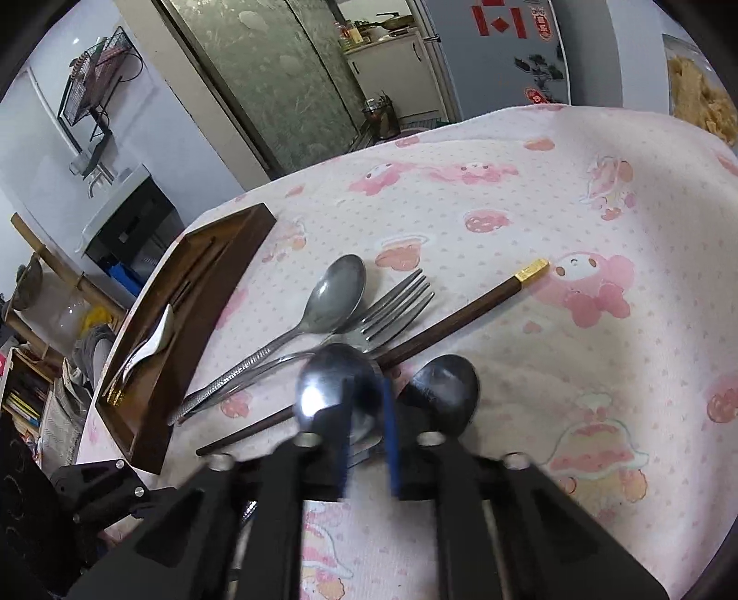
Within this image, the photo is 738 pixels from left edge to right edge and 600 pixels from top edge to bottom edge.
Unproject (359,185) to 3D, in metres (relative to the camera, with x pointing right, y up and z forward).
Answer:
(-0.009, 0.125, 0.263)

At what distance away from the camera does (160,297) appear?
0.30 metres

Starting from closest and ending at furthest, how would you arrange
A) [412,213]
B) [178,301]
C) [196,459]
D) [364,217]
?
[196,459], [412,213], [364,217], [178,301]

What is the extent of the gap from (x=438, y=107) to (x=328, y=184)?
2002 millimetres

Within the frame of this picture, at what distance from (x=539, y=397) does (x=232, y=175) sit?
37.18 inches

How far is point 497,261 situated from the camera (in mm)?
151

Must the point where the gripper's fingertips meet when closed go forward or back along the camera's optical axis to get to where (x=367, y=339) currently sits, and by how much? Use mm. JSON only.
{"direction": "forward", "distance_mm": 24}

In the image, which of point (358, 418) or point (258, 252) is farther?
point (258, 252)

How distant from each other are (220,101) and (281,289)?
91.9 centimetres

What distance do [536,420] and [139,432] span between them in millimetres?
254

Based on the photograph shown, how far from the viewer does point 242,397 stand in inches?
6.54

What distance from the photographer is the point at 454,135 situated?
257 millimetres

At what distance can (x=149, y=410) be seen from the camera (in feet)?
0.52

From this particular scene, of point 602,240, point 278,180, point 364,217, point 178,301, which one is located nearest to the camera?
point 602,240

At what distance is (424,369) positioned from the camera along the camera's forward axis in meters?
0.11

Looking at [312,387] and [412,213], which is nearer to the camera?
[312,387]

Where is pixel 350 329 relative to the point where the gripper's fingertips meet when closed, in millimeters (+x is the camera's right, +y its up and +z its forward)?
(-11, 26, 31)

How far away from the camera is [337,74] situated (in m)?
1.39

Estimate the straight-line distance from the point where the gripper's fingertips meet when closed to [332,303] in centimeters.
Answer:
5.4

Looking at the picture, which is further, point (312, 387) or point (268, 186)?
point (268, 186)

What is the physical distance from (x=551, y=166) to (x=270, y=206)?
0.31 m

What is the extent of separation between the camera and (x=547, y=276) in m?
0.13

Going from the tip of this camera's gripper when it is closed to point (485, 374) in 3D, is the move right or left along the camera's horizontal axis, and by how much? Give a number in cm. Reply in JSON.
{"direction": "right", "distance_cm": 5.2}

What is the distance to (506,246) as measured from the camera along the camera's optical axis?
15.4cm

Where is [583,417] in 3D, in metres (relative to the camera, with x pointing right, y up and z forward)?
(0.091, -0.045, 0.087)

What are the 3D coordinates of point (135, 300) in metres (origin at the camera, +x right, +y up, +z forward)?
(-1.147, 0.054, 1.048)
